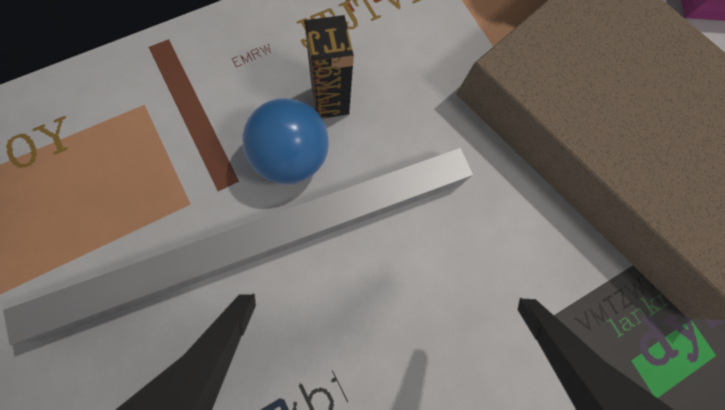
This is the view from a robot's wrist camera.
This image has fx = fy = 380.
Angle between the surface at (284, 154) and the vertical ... 53 deg
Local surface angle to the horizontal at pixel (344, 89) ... 90 deg
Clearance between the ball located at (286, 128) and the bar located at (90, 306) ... 1.0 centimeters
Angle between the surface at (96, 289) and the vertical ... 90 deg
